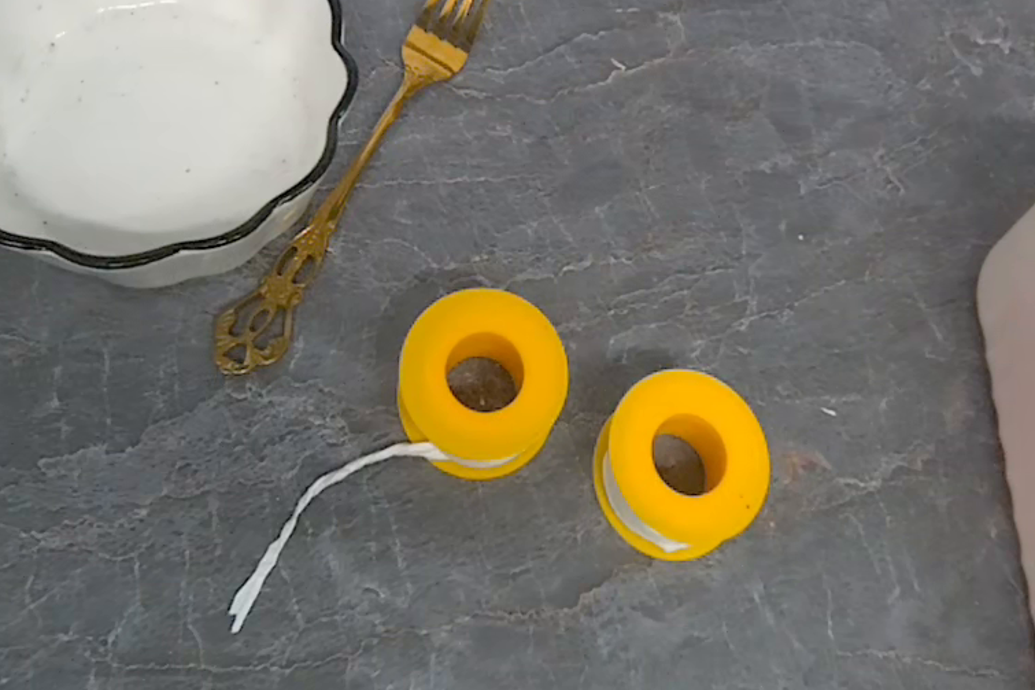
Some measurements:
* **the printed spool @ column 683, row 405 width, estimated (metres):** 0.06
* **measured distance the white scalloped bowl @ column 135, row 80 to the gold fork @ column 254, row 331 (metres):** 0.11
* **the printed spool @ column 683, row 405 depth (from camera) (metres):** 0.32
